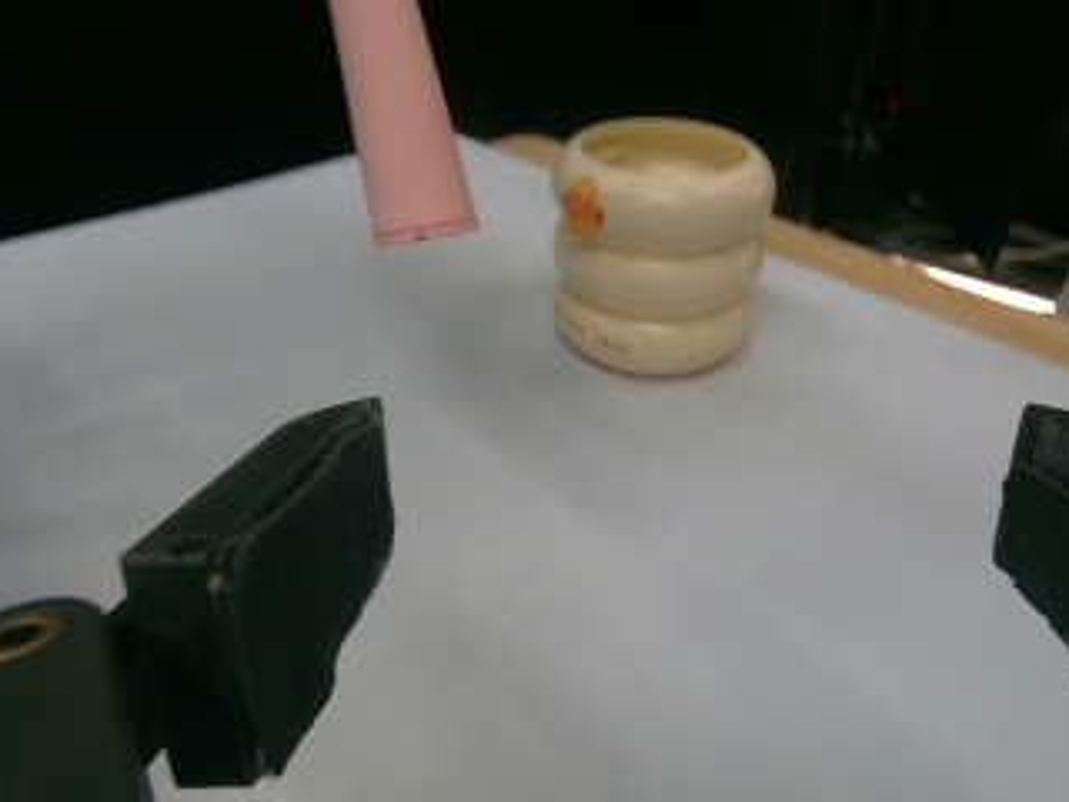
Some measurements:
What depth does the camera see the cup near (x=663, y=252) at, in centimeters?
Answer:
about 30.9 centimeters
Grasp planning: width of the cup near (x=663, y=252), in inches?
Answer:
about 3.8 inches
